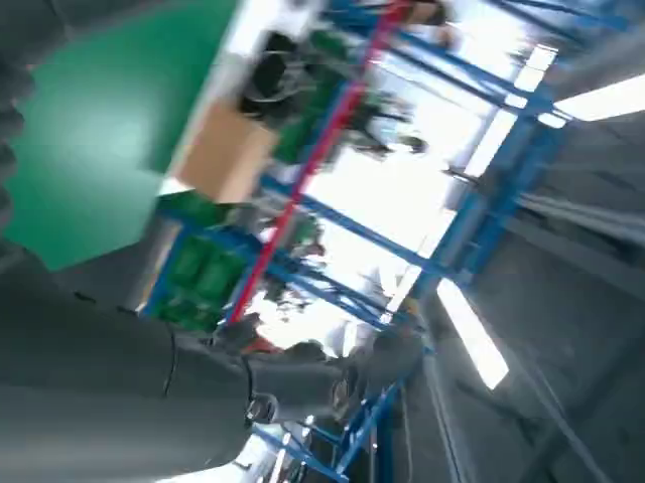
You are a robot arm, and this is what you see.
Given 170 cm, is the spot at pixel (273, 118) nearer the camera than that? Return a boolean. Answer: True
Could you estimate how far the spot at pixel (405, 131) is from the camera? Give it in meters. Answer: It's roughly 3.105 m from the lens.
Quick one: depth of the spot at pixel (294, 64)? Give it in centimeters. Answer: 98.5 cm.
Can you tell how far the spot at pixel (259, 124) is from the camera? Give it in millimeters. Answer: 982 mm or so.
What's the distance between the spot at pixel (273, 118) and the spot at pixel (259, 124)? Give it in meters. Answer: 0.071 m
